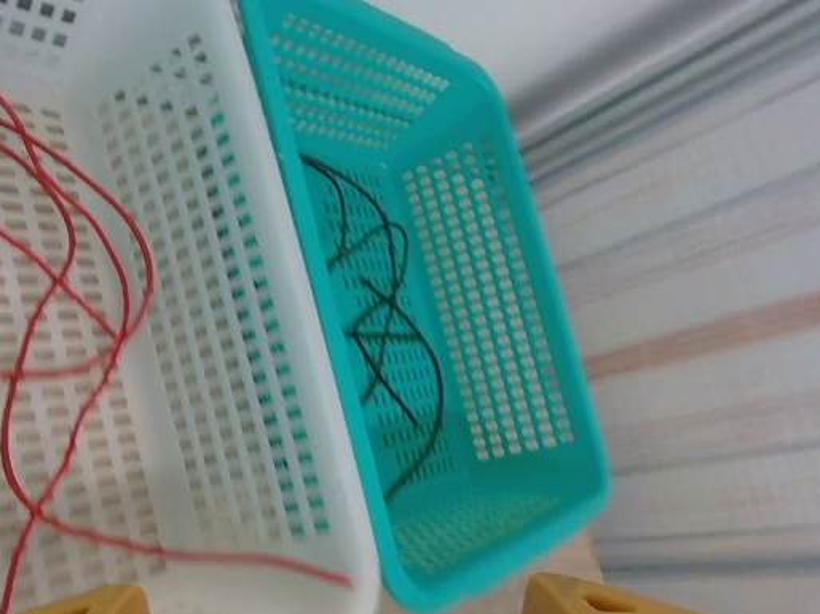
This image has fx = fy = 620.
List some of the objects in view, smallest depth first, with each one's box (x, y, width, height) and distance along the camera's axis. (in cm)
1. black wire: [302, 155, 143, 347]; 47.2 cm
2. teal plastic basket: [241, 0, 368, 612]; 50.9 cm

